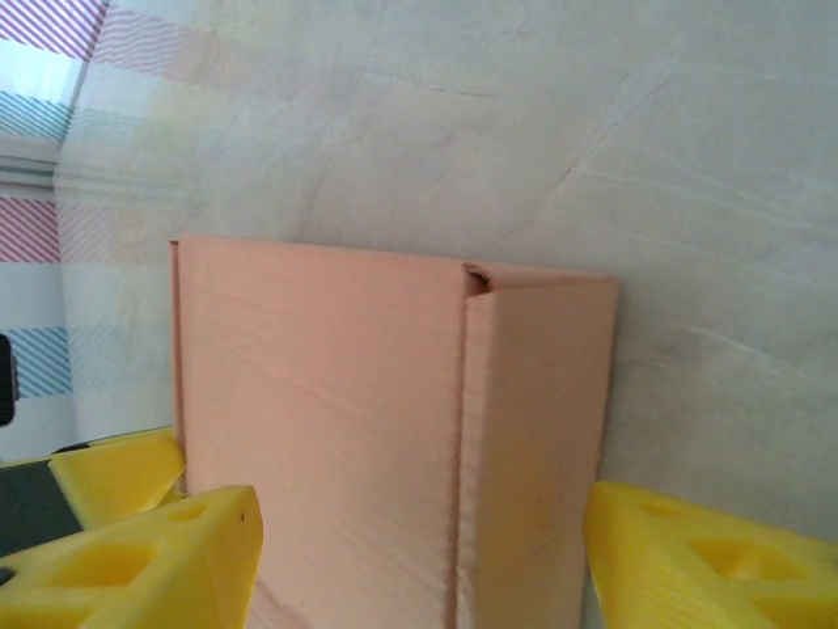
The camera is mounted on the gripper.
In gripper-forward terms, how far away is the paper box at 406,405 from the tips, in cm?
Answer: 1.1 cm
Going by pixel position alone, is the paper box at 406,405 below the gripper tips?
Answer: no
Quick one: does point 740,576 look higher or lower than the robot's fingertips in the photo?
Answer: lower
